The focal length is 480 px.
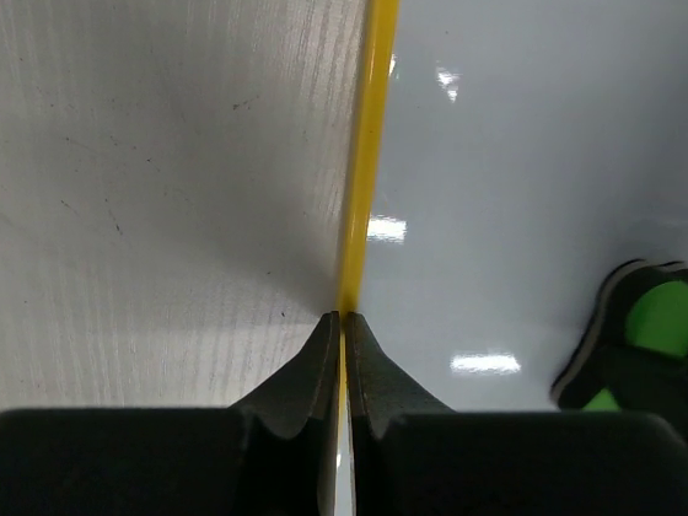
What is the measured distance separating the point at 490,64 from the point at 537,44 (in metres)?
0.01

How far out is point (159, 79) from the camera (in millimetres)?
112

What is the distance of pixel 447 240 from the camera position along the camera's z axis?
5.83 inches

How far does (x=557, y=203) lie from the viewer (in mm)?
150

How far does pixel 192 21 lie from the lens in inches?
4.26

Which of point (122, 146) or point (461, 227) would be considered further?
point (461, 227)

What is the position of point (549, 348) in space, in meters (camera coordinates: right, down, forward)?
(0.078, 0.034, 0.181)

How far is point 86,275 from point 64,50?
0.06 metres

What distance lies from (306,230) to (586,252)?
9.7 centimetres

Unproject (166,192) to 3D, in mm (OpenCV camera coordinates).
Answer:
(-46, -17, 125)

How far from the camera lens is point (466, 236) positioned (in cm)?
14.9

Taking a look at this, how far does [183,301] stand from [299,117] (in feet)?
0.20

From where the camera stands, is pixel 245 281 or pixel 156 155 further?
pixel 245 281

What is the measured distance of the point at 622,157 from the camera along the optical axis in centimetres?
14.8

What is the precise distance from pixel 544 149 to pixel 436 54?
1.76 inches

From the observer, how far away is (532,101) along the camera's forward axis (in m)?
0.13

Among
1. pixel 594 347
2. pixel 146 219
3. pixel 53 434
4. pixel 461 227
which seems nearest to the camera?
pixel 53 434

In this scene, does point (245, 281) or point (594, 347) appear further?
point (594, 347)

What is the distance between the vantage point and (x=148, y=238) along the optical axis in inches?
5.10

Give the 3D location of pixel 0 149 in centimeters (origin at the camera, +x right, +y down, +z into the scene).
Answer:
(-8.0, -2.5, 11.2)

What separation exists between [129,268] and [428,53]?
9.7cm

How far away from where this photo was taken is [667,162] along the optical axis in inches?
6.01

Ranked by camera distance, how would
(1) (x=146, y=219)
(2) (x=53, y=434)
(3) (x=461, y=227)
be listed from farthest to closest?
(3) (x=461, y=227) > (1) (x=146, y=219) > (2) (x=53, y=434)
